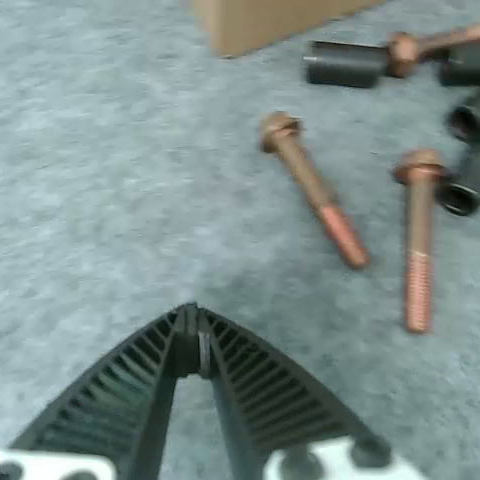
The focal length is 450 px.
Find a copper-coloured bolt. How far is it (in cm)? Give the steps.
Pixel: (420, 169)
Opposite edges: (420, 149), (420, 332)
Apparent size = 332 − 149 = 183 px
Real size ≈ 7.4 cm
Depth = focal length × real size ÷ apparent size = 450 × 7.4 ÷ 183 = 18.2 cm
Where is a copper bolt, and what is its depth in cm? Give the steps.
Pixel: (280, 129)
Opposite edges: (270, 115), (347, 262)
Apparent size = √((347 − 270)² + (262 − 115)²) = 166 px
Real size ≈ 7.1 cm
Depth = focal length × real size ÷ apparent size = 450 × 7.1 ÷ 166 = 19.2 cm
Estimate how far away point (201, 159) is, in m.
0.203
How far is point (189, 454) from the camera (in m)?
0.155
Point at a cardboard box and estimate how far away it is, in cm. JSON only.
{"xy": [240, 25], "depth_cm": 21.0}
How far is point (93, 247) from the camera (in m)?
0.186
